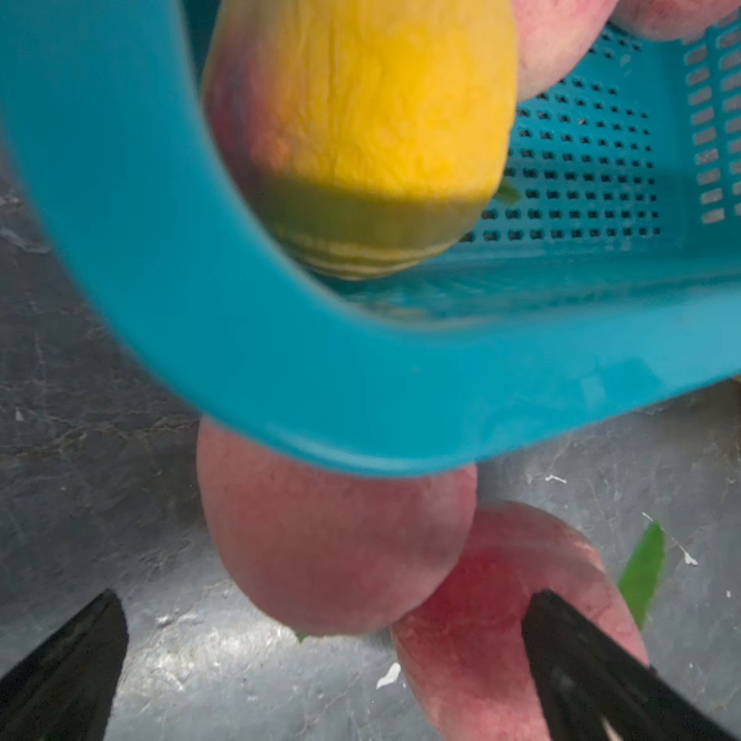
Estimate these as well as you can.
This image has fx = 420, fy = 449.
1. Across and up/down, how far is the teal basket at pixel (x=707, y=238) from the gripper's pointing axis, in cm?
right: 22 cm, then up: 5 cm
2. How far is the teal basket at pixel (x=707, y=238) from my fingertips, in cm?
29 cm
